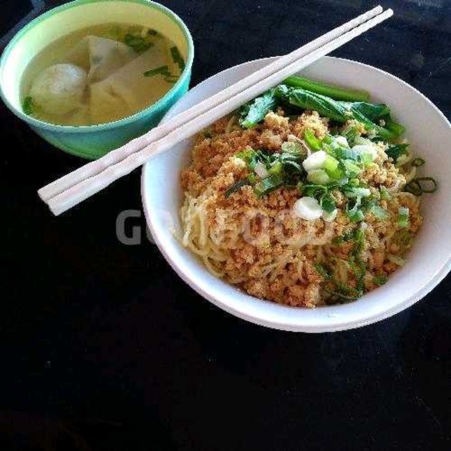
(1) If you measured the chopped green onion at (419,186) with a tape, what would you get along its longest side, in centimeters? A rough figure will do. Write numbers in words.
Solution: two centimetres
(2) Give me the range from the camera to the chopped green onion at (419,186). I need it in centimeters. A rough figure will do. Write numbers in words.
Solution: forty-seven centimetres
(3) What would the pair of chopsticks at (198,118) measure tip to tip, in centimeters? A rough figure will do. Write numbers in words.
Solution: twenty-three centimetres
(4) How long is the wooden chopstick at (197,122), measured along its longest visible side, in centimeters? A rough figure will do. Write numbers in words.
Solution: twenty-two centimetres
